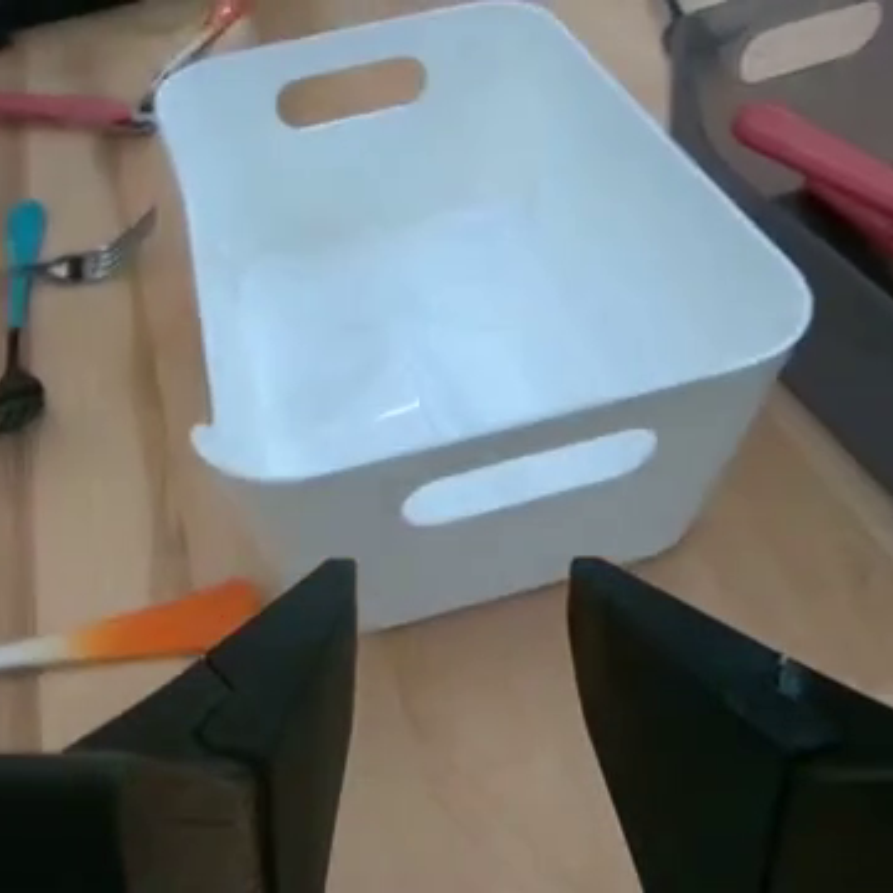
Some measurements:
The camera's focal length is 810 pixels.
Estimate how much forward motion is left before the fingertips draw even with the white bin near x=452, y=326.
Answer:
0.19 m from the fingertips.
